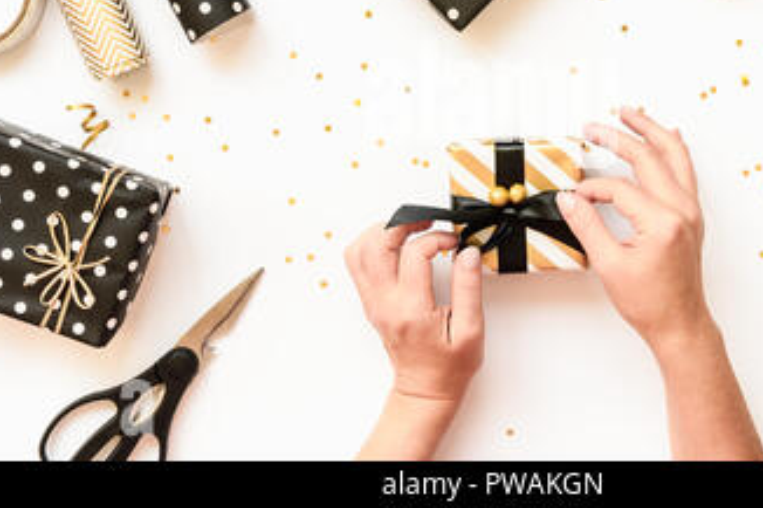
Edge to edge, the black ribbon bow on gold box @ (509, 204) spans 0.130 m.
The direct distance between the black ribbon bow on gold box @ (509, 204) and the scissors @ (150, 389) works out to 0.301 m.
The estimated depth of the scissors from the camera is 1.077 m.
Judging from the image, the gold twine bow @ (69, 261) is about 0.121 m long.
